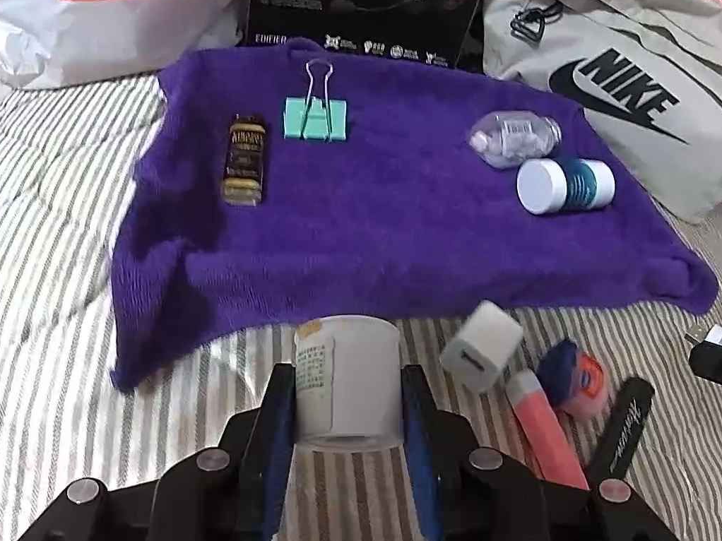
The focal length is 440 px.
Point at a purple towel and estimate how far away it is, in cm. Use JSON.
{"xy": [390, 221], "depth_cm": 24.2}
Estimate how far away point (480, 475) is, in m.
0.069
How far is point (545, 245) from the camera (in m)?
0.255
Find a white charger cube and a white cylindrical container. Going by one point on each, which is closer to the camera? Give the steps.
White charger cube: at (488, 339), depth ≈ 18.0 cm
White cylindrical container: at (551, 186), depth ≈ 25.1 cm
Comparison: 18.0 < 25.1
Closer to the camera: white charger cube
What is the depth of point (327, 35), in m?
0.357
